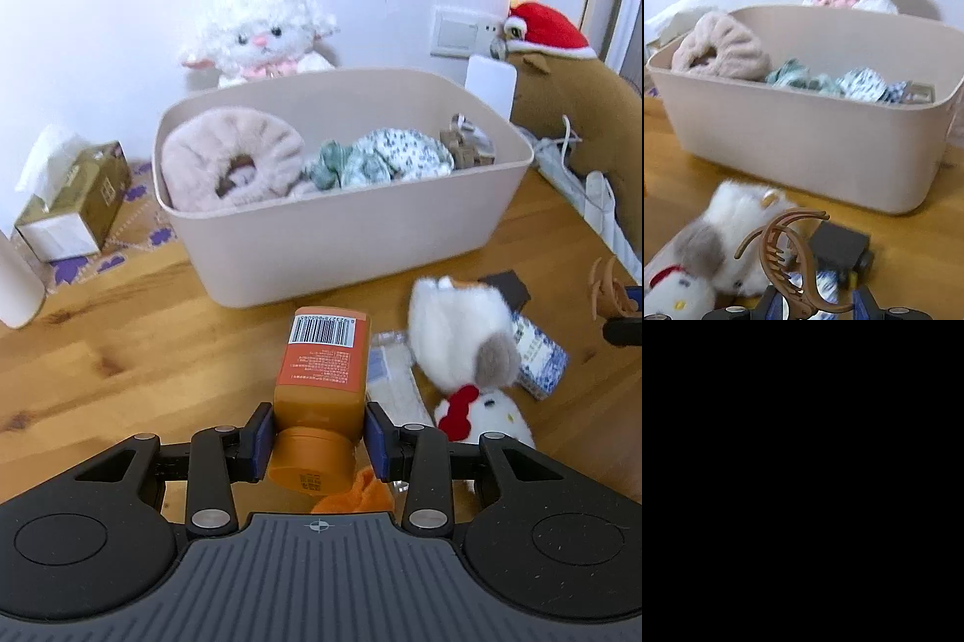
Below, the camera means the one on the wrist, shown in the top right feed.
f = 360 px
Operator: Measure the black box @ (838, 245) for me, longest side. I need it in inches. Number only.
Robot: 1.8
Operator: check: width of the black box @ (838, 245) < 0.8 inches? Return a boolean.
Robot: False
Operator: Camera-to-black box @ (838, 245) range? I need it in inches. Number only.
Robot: 9.7
